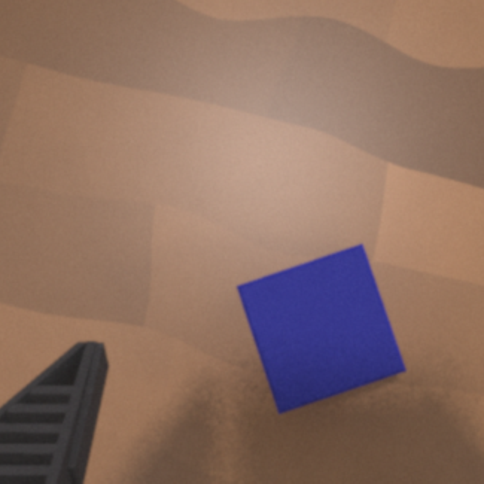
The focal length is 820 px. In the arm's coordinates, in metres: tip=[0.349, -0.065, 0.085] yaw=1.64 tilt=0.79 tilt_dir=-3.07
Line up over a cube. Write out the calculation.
Cube: at (320, 328)
Spot straight below the gripper: (297, 319)
Offset right in the picture ≈ 0.007 m
Offset up in the picture ≈ -0.002 m
Picture right, in the arm's axes = (cos(yaw), sin(yaw)) = (cos(1.64), sin(1.64)) = (-0.069, 0.998)
Picture up, in the arm's axes = (-sin(yaw), cos(yaw)) = (-0.998, -0.069)
Move = offset right × picture right + offset up × picture up = 0.007 × (-0.069, 0.998) + (-0.002) × (-0.998, -0.069) = (0.002, 0.007) m
Target = tip + move = (0.349, -0.065) + (0.002, 0.007) = (0.351, -0.058) m
Distance to move = √(0.002² + 0.007²) = 0.007 m
Lined up already (within 0.02 m)? 0.007 < 0.02, so yes
